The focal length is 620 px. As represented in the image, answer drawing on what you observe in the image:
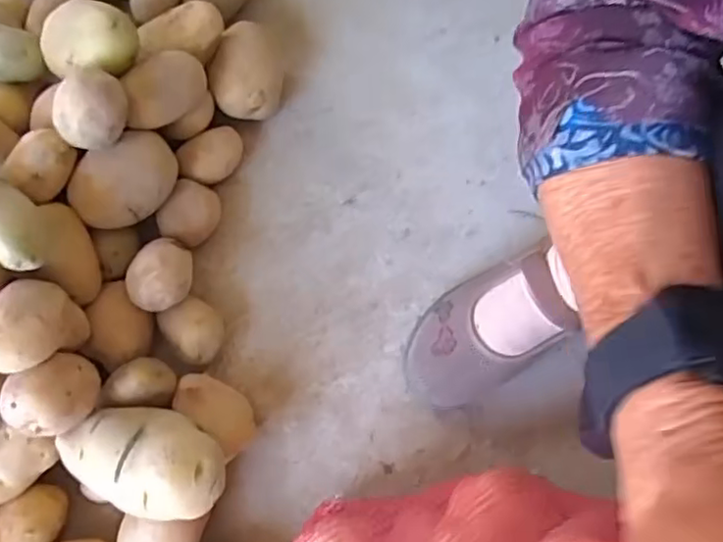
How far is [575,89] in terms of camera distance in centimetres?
25.4

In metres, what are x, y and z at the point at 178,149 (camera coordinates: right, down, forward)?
(-0.176, -0.116, 0.581)

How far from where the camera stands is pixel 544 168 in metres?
0.257

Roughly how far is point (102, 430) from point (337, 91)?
0.406 metres

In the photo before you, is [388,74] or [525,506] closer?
[525,506]

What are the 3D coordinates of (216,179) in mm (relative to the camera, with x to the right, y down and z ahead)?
(-142, -88, 596)

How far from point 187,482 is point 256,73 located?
0.377 meters

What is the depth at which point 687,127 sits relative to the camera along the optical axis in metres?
0.237

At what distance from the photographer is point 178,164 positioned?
565 mm

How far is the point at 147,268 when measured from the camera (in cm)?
50.5

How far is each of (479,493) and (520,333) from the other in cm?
14.3

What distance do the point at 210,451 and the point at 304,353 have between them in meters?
0.143

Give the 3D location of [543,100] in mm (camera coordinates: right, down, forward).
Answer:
(75, -70, 267)

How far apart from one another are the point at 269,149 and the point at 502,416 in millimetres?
341

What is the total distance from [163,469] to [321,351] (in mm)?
187

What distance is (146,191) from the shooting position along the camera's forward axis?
0.531m

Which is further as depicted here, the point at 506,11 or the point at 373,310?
the point at 506,11

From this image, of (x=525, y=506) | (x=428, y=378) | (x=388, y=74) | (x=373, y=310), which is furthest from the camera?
(x=388, y=74)

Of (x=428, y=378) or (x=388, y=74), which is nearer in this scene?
(x=428, y=378)

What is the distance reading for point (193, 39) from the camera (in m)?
0.560

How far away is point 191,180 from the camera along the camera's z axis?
0.582m

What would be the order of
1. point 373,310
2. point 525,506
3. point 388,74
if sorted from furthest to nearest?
1. point 388,74
2. point 373,310
3. point 525,506

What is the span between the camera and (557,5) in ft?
0.891
